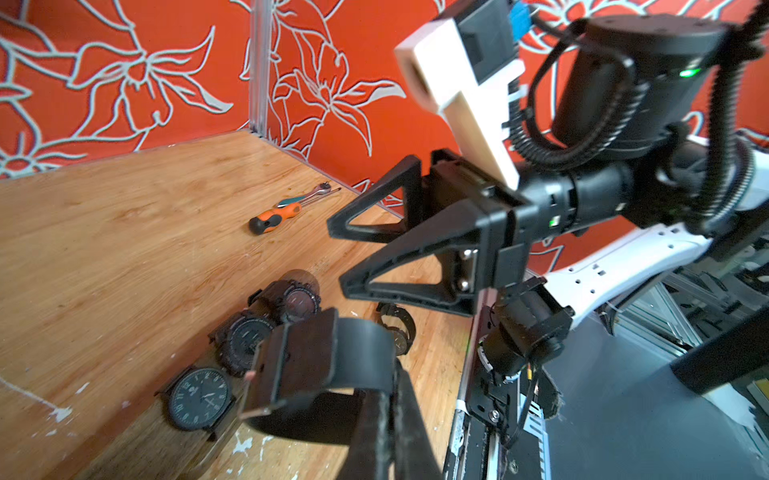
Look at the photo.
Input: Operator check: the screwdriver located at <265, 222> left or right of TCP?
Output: Left
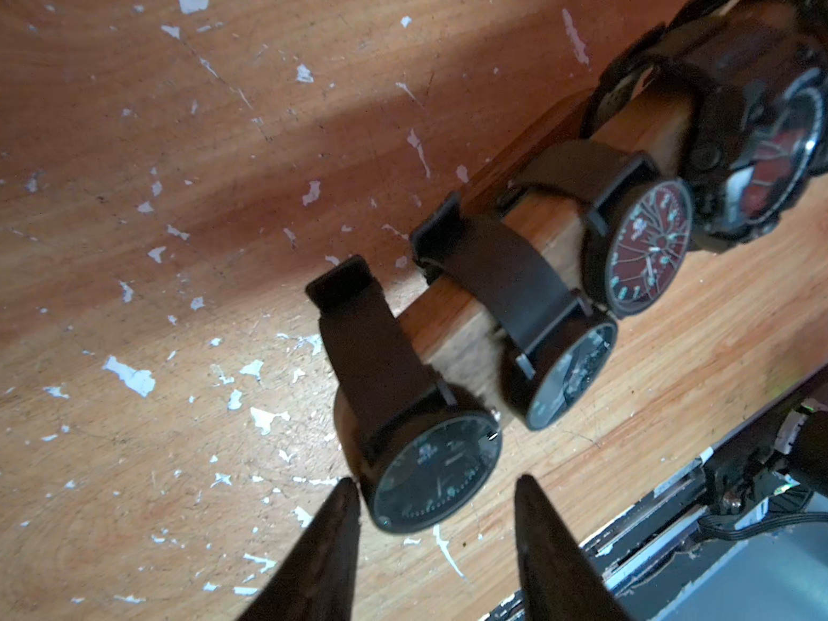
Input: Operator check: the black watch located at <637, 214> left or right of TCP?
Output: Right
